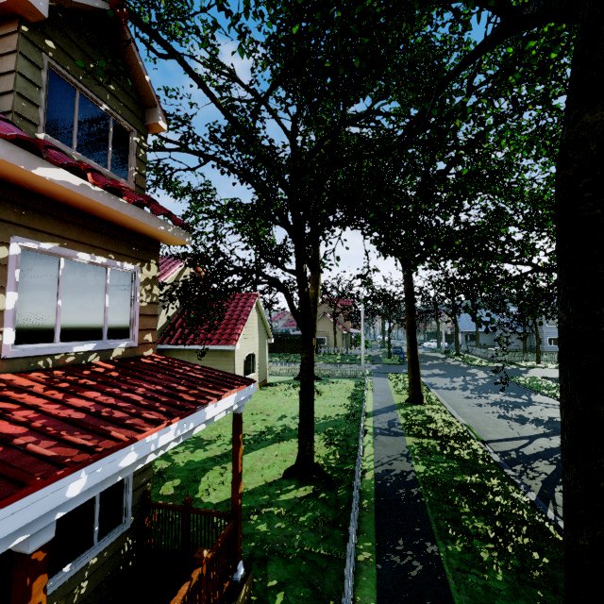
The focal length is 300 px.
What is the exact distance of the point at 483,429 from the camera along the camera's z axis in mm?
13500

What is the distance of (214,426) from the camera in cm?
1341

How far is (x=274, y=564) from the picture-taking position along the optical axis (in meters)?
5.64

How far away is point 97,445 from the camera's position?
2.34 metres

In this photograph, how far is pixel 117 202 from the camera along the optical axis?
14.2ft

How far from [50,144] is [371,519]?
9135 mm

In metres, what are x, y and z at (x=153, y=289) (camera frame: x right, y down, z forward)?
(-2.82, -0.24, 5.74)

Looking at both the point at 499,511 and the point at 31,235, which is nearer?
the point at 31,235

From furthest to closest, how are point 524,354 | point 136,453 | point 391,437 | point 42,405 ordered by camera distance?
point 524,354 → point 391,437 → point 42,405 → point 136,453

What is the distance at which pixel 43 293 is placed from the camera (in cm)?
386

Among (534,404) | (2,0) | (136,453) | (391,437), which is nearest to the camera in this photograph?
(136,453)

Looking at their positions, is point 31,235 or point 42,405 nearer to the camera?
point 42,405

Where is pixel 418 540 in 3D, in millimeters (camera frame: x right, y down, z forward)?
(2468, 5046, 6395)

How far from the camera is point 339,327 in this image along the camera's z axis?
49.5m

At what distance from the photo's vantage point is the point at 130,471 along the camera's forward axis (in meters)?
2.61

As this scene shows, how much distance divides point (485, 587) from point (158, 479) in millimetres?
8156

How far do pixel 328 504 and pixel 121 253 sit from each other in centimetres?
742

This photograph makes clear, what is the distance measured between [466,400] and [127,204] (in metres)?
20.5

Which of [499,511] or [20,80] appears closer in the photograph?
[20,80]

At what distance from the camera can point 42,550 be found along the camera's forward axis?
6.64ft

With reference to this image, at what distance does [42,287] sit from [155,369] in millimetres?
1811

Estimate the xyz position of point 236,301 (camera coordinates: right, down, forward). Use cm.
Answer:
(-445, -3, 2048)

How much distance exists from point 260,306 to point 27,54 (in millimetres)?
18158
